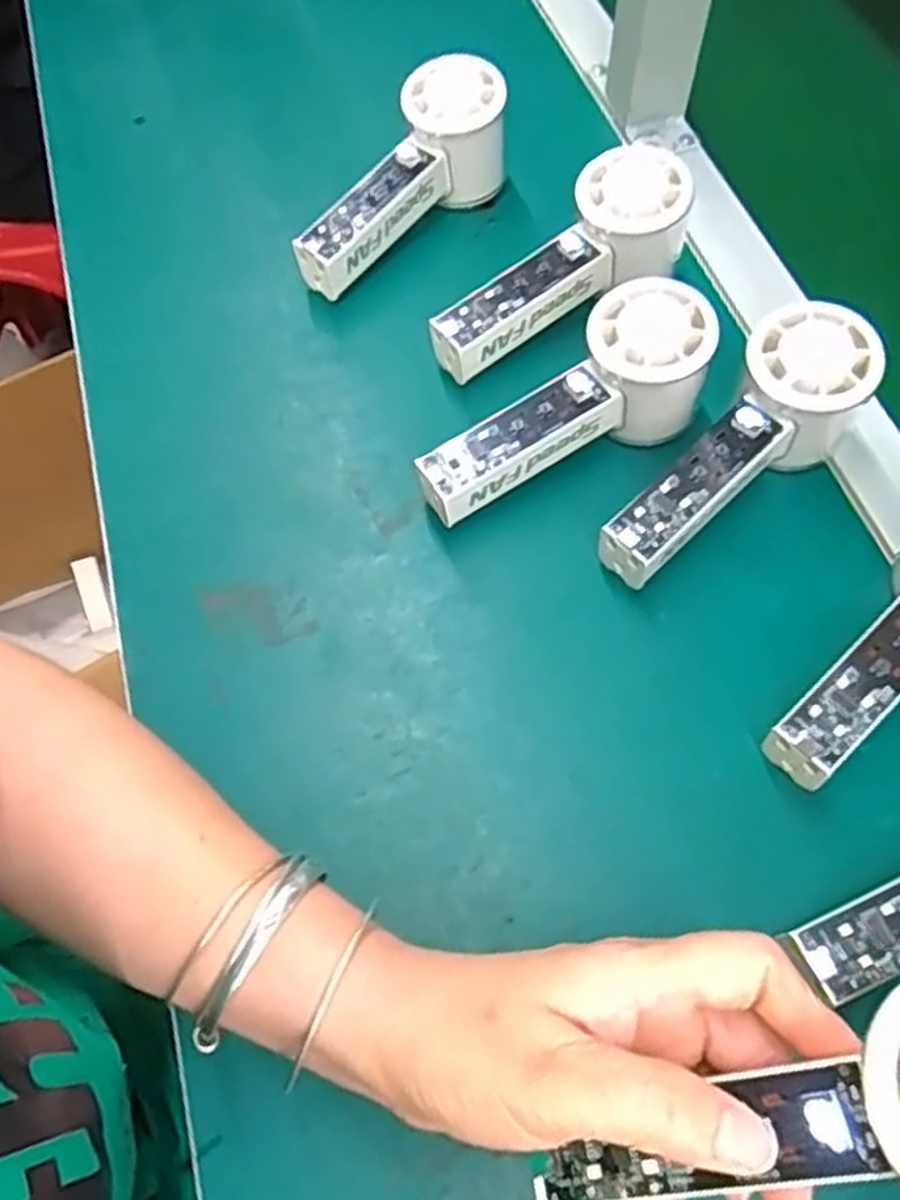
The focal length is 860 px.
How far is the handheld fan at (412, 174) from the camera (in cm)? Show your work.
Opposite edges: (494, 64), (328, 301)
Actual span ≈ 16.3 cm
Apparent span = √((494 - 328)² + (301 - 64)²) = 289 px
Depth = focal length × actual span / apparent span = 860 × 16.3 / 289 = 48.5 cm
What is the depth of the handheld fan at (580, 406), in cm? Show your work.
Opposite edges: (448, 527), (708, 301)
Actual span ≈ 16.2 cm
Apparent span = √((708 - 448)² + (527 - 301)²) = 344 px
Depth = focal length × actual span / apparent span = 860 × 16.2 / 344 = 40.5 cm
